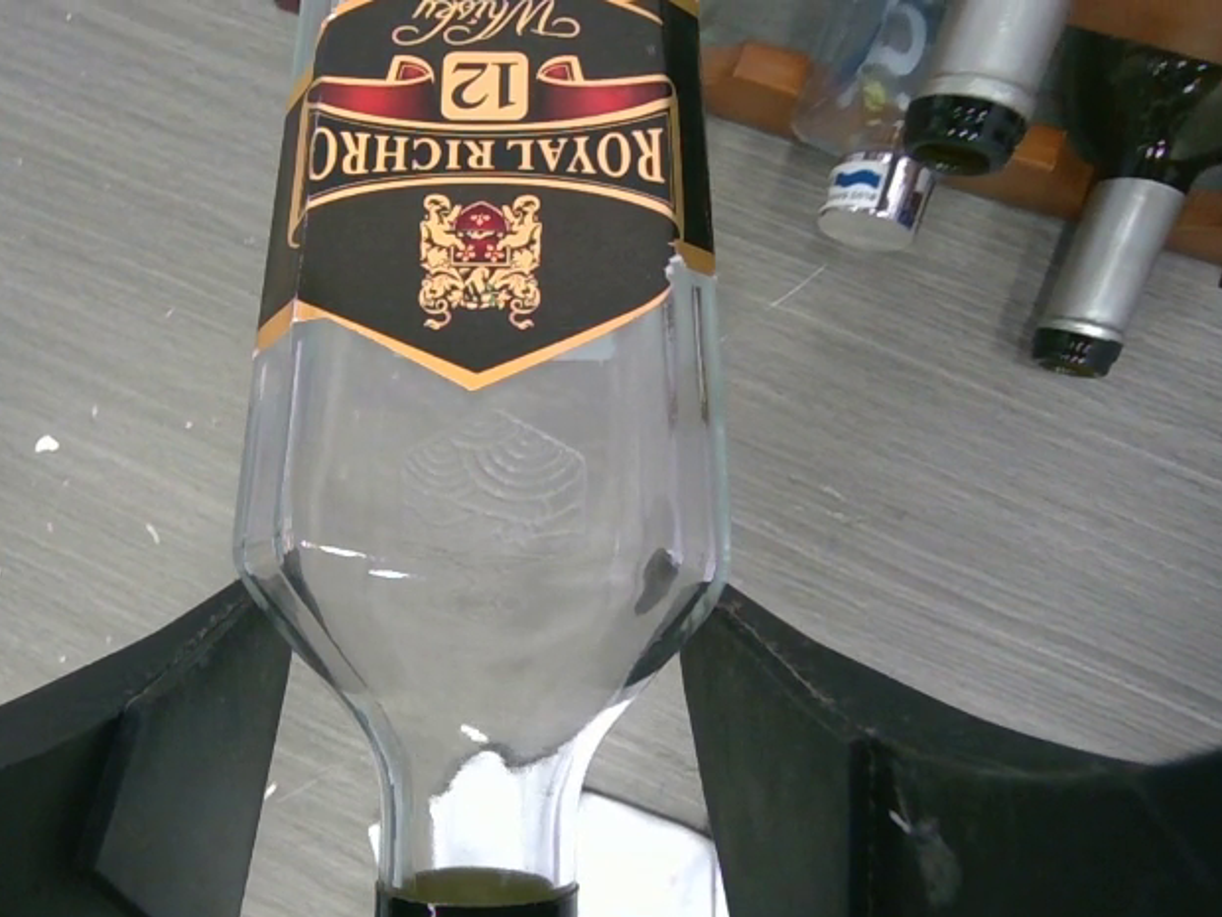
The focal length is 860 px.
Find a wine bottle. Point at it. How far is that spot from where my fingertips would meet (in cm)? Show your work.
Where the fingertips would meet: at (482, 587), depth ≈ 14.9 cm
Wine bottle: at (972, 107), depth ≈ 20.3 cm
Ahead = object depth - fingertip depth = 20.3 - 14.9 = 5.4 cm
Right of the fingertips ≈ 11.7 cm
Down from the fingertips ≈ -10.9 cm
Straight-line distance = sqrt(ahead^2 + right^2 + down^2) = sqrt(5.4^2 + 11.7^2 + (-10.9)^2) = 16.9 cm
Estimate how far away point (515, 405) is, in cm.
10.8
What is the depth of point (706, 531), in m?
0.113
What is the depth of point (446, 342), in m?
0.109
